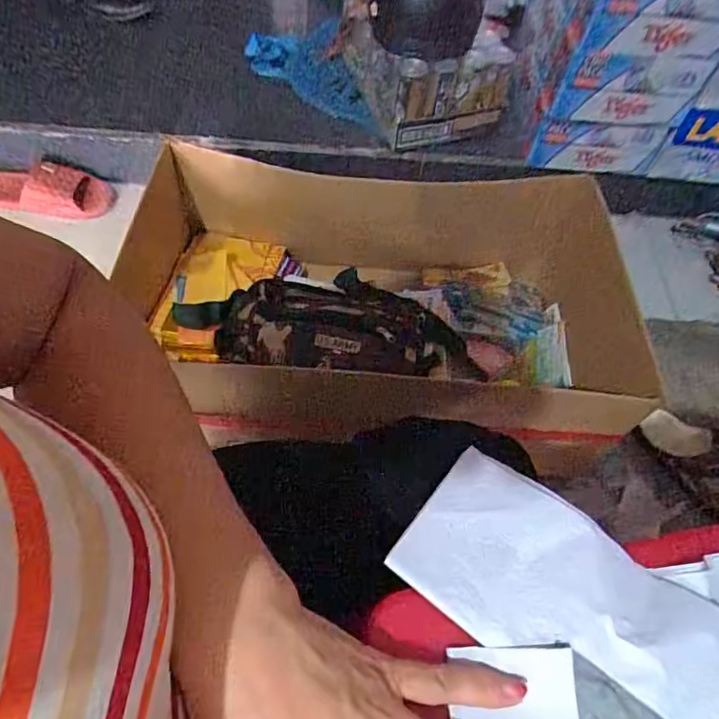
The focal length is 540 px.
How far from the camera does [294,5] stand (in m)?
1.43

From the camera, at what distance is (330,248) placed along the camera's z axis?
1008 mm

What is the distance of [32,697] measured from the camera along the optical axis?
12.7 cm

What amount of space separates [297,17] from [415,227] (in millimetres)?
946

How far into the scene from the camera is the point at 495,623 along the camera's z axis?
26.9 centimetres

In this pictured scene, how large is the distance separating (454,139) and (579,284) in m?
0.38

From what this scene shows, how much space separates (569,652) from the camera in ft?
0.85

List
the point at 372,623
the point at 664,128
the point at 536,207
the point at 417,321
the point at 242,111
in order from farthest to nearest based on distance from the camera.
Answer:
the point at 242,111 → the point at 664,128 → the point at 536,207 → the point at 417,321 → the point at 372,623

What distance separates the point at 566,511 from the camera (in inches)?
11.72

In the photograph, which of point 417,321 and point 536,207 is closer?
point 417,321

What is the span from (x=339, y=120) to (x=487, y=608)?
1123 millimetres

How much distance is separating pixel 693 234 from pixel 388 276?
0.65m

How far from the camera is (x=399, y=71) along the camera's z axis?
99.1 centimetres

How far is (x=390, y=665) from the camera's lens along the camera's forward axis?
243 millimetres

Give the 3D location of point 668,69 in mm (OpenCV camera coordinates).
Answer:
(500, -470, 865)

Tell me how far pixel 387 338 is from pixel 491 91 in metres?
0.60

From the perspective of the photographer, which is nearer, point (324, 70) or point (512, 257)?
point (512, 257)

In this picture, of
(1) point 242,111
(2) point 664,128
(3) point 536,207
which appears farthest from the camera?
(1) point 242,111

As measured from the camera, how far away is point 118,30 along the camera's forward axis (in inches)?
53.62

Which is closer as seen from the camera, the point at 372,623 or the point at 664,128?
the point at 372,623

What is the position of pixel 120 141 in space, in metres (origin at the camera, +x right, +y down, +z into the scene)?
(-0.461, -0.421, 1.031)

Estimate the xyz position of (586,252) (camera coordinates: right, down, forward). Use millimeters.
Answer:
(395, -187, 930)

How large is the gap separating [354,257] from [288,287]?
30.6 centimetres
